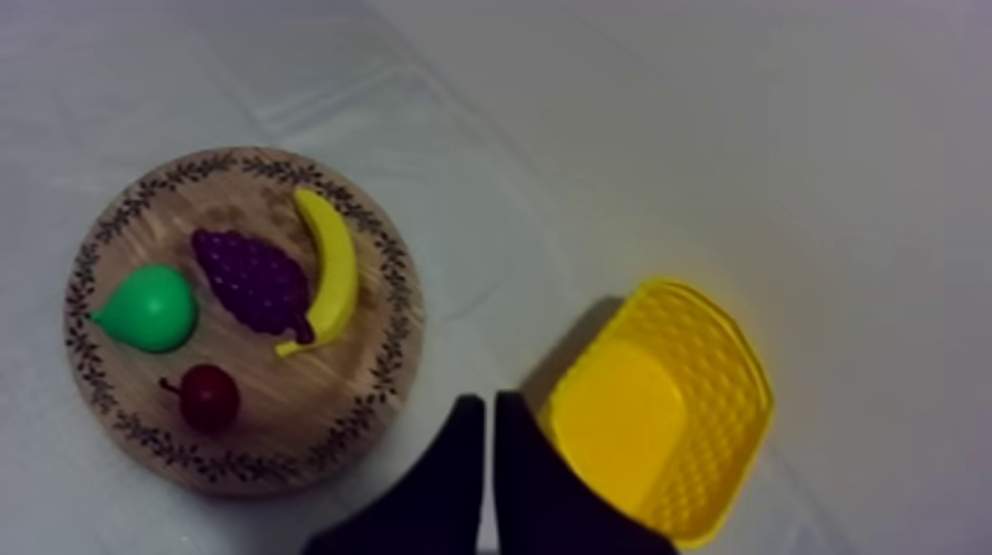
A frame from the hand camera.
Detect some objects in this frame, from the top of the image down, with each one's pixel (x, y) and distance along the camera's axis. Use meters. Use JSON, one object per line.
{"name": "purple toy grapes", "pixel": [264, 288], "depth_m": 0.398}
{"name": "yellow toy banana", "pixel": [332, 306], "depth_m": 0.430}
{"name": "green toy fruit", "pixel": [154, 309], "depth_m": 0.353}
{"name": "red toy cherry", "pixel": [210, 400], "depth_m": 0.354}
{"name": "yellow plastic basket", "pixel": [666, 415], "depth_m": 0.551}
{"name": "round wooden board", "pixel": [303, 418], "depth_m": 0.410}

